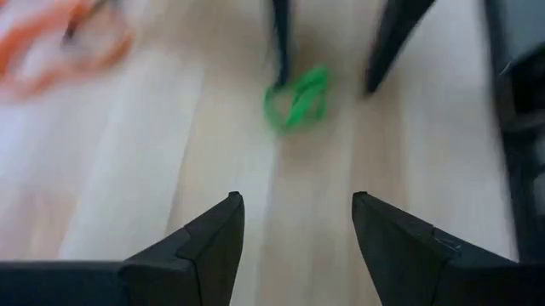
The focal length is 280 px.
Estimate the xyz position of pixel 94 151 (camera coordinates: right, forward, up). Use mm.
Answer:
(-90, 137, 2)

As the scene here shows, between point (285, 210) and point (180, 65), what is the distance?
0.332 ft

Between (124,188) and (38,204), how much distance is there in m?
0.04

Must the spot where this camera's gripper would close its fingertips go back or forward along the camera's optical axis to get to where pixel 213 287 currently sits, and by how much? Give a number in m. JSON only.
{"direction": "back", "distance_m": 0.040}

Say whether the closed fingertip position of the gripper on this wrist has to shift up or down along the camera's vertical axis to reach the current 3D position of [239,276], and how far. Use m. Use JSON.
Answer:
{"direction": "down", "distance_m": 0.038}

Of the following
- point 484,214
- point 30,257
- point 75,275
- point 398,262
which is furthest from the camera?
point 484,214

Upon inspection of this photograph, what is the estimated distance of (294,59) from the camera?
6.65 inches

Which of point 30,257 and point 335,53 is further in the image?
point 335,53

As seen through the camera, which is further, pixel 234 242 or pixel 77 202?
pixel 77 202

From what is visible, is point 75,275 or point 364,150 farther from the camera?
point 364,150

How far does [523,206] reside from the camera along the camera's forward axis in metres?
0.16

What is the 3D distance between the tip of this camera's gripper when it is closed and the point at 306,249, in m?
0.04

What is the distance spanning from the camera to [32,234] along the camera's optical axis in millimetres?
123

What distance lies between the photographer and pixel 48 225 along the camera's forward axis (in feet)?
0.41

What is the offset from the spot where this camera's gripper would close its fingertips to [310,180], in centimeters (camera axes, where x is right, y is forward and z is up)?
(0.9, 3.8, 0.6)

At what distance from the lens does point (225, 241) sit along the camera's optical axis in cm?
7.8

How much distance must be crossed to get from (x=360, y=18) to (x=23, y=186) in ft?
0.70

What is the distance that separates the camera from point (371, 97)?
0.553 feet

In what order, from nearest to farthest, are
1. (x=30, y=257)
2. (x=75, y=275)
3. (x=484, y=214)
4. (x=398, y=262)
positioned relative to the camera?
(x=75, y=275) < (x=398, y=262) < (x=30, y=257) < (x=484, y=214)

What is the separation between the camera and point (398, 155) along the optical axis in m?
0.16

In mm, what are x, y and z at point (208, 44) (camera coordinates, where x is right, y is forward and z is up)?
(-40, 164, 66)

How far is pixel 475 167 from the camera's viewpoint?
0.16 metres

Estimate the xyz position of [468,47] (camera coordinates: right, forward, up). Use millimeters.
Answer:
(137, 193, 77)

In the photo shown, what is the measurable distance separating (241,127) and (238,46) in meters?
0.05

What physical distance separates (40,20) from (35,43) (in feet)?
0.05

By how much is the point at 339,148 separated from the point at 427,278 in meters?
0.10

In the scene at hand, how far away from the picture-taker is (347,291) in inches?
5.28
